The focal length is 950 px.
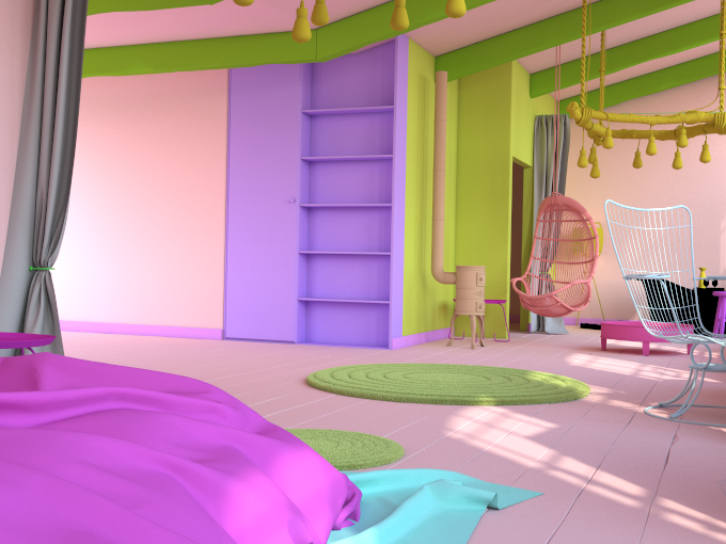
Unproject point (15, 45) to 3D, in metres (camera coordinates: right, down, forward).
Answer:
(-1.84, -1.20, 4.92)

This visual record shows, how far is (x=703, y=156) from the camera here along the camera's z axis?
9.00m

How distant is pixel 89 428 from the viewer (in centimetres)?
243

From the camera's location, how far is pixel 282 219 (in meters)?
9.50

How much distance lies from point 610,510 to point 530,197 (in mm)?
9200

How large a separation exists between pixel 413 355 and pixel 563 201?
110 inches

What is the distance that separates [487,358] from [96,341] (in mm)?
3770

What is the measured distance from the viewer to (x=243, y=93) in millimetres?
9650

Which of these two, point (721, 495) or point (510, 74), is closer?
point (721, 495)

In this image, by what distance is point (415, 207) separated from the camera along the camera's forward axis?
972cm

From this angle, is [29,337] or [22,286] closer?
[29,337]

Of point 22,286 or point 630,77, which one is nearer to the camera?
point 22,286

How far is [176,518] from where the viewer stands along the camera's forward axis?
207 cm

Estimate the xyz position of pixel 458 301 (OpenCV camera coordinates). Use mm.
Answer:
(958, 295, 9581)

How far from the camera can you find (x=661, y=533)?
298 cm

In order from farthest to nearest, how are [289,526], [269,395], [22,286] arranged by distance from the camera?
[269,395] > [22,286] > [289,526]

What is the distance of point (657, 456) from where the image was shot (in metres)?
4.23

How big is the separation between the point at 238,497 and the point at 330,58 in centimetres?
671

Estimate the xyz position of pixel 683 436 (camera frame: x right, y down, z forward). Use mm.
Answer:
(1575, 811, 4739)

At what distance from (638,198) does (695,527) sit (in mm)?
11015

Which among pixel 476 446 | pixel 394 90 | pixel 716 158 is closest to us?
pixel 476 446

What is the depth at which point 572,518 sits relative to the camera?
3.12m

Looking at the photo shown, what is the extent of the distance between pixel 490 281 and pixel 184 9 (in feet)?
16.0
